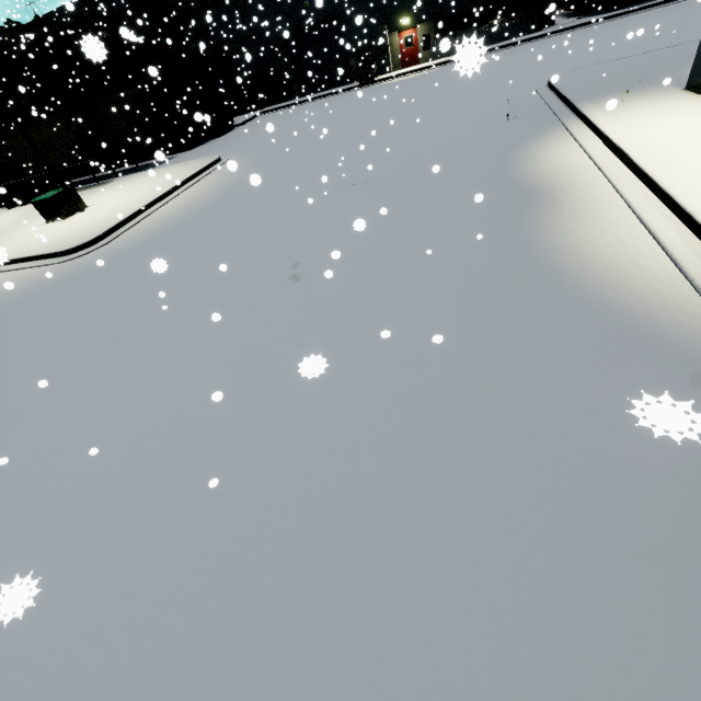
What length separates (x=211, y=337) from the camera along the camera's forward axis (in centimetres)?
613

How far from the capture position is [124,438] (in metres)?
4.78

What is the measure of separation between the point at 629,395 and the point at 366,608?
10.3ft

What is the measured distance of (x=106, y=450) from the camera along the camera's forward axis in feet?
15.4

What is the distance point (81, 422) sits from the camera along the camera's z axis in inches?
208

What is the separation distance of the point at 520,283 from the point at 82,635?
636cm

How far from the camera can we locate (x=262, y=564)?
10.3 feet

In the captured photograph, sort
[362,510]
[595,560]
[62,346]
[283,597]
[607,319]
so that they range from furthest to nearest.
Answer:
1. [62,346]
2. [607,319]
3. [362,510]
4. [283,597]
5. [595,560]

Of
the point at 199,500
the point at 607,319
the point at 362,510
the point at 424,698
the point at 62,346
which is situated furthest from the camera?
the point at 62,346

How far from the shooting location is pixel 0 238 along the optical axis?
53.9 ft

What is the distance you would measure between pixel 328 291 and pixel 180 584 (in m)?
4.61

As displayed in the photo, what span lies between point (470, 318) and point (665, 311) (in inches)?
86.1

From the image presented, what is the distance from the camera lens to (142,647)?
9.46 ft

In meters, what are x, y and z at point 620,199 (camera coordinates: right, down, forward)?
(4.82, -2.69, 6.26)

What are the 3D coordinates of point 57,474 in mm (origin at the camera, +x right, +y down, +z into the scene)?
(-3834, 1627, 4586)

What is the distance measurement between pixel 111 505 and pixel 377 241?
20.4 ft

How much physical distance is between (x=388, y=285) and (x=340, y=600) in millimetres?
4529

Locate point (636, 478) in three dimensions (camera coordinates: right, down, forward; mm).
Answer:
(2389, 1064, 2924)

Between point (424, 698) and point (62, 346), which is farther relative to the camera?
point (62, 346)

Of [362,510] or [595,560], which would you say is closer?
[595,560]

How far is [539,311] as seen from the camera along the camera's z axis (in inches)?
183

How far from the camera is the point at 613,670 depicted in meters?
2.18

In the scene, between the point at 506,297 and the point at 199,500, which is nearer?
the point at 199,500
